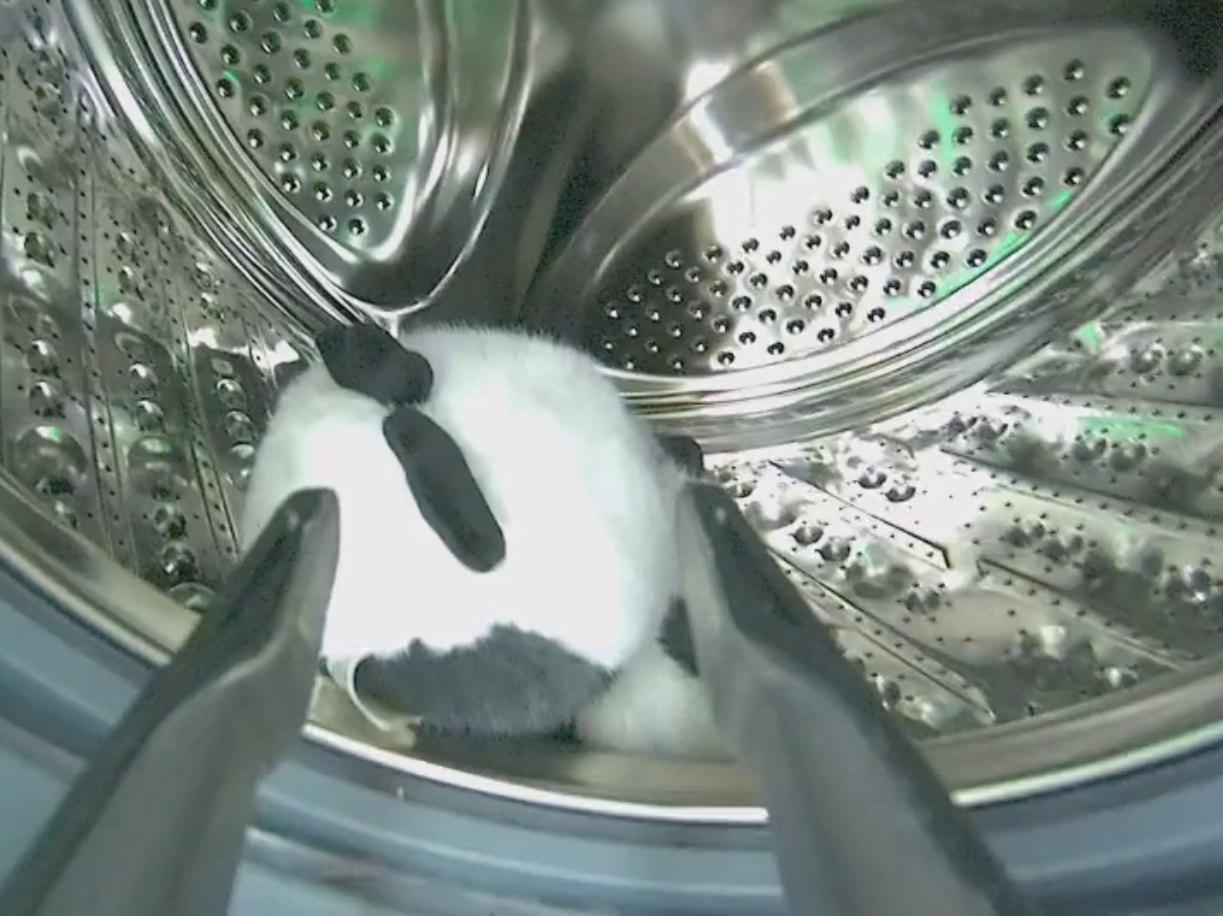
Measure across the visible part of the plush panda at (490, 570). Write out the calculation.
True size ≈ 12.5 cm
Edges: (473, 734), (515, 333)
Size in the image = √((515 - 473)² + (734 - 333)²) = 403 px
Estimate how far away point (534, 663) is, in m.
0.234
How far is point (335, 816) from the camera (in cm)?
20.5
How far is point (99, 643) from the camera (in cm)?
20.3
